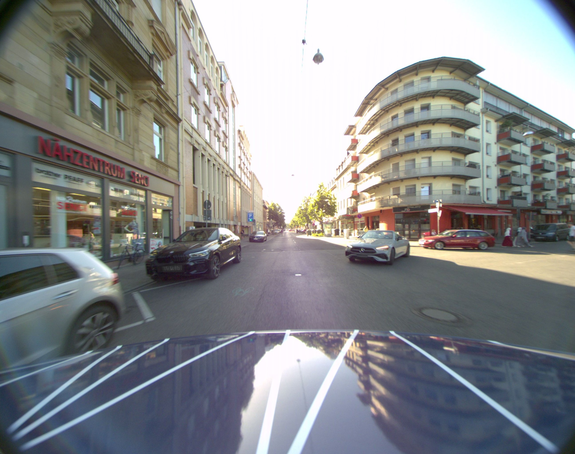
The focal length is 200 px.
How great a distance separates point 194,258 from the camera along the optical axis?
580 centimetres

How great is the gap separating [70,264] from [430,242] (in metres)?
17.4

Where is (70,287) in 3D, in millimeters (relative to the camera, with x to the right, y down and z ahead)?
(-2613, 696, 2415)

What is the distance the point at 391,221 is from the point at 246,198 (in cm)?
2276

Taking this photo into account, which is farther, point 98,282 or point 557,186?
point 557,186

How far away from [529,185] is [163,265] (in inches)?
1827

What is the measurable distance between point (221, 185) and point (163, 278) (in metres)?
17.4

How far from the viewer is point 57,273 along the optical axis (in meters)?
2.43

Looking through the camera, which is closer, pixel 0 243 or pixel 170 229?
pixel 0 243

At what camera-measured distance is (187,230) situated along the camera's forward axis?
14.0m

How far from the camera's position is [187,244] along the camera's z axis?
820 centimetres

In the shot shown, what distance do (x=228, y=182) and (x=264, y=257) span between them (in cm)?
1588

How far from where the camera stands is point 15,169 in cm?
519

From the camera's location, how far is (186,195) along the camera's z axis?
14107 mm

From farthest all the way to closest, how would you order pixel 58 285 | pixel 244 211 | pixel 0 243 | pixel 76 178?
1. pixel 244 211
2. pixel 76 178
3. pixel 0 243
4. pixel 58 285

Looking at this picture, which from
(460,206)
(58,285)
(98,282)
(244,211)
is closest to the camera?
(58,285)

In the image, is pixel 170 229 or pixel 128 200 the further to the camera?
pixel 170 229

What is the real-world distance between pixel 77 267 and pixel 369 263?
849 cm

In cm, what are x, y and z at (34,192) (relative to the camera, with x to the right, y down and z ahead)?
(-701, -102, 557)

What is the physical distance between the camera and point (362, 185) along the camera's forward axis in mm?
27755

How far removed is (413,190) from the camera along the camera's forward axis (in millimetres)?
22233

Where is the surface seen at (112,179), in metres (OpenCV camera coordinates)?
(-6.90, -1.97, 7.90)

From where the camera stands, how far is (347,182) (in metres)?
40.1
